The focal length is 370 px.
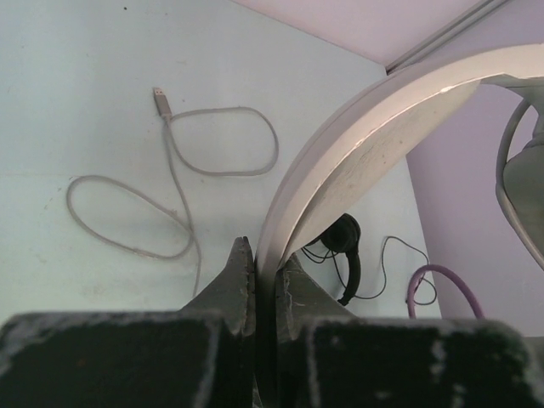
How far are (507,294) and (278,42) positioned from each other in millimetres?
705

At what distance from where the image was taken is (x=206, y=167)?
1.875 feet

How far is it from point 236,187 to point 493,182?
0.57 metres

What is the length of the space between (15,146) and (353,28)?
71.7 centimetres

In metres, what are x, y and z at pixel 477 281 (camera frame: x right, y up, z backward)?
(0.451, -0.171, -0.795)

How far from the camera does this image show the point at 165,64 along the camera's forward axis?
0.58 metres

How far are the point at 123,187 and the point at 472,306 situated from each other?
2.465 feet

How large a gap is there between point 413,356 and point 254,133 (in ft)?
2.08

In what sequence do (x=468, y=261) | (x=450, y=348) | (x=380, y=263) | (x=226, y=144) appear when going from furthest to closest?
(x=468, y=261) > (x=380, y=263) > (x=226, y=144) > (x=450, y=348)

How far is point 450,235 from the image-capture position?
2.783 feet

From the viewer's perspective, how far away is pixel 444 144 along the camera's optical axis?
876 millimetres

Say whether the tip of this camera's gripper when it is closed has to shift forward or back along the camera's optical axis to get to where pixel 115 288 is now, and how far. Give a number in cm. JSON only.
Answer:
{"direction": "forward", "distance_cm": 29.9}

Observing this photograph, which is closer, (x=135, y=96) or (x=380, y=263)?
(x=135, y=96)

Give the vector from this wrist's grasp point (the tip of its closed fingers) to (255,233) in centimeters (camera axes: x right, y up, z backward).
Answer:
(-2.5, -2.9, -43.9)

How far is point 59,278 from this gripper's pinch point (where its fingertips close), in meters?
0.37

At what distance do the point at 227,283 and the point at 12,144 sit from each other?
45.3 centimetres

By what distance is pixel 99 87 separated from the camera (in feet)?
1.67

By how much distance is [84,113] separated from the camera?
48.7 centimetres

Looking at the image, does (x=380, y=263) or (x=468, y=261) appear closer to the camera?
(x=380, y=263)

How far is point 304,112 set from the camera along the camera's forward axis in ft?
2.42

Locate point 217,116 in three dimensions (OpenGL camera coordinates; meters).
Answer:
(-0.092, 0.147, -0.611)

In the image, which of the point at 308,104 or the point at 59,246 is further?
the point at 308,104

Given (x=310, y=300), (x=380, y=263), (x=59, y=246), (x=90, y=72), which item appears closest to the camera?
(x=310, y=300)

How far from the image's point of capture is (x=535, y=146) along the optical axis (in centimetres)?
13.9

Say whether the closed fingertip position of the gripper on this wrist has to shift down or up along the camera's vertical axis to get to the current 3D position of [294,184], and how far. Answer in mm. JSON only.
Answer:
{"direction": "up", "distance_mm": 24}

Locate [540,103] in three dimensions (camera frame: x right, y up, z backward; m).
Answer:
(0.090, 0.034, -0.122)

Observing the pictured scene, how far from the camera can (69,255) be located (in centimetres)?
43.0
